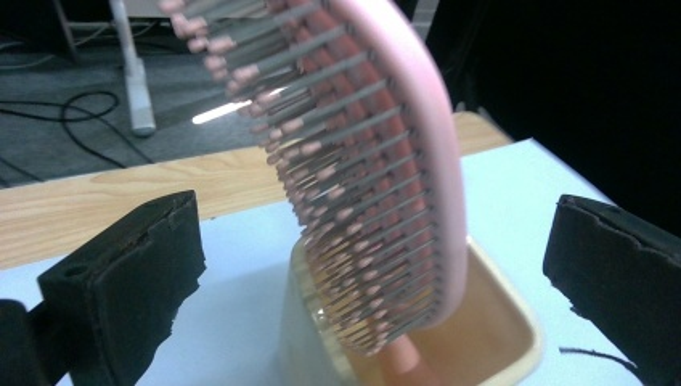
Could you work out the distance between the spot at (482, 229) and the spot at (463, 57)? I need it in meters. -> about 1.064 m
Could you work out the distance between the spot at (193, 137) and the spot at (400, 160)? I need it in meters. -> about 1.310 m
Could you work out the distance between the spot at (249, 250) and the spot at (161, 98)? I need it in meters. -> about 1.333 m
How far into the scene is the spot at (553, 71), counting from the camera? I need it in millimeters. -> about 884 mm
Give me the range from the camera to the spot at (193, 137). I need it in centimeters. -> about 124.3 cm
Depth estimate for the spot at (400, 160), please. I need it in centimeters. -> about 6.3 cm
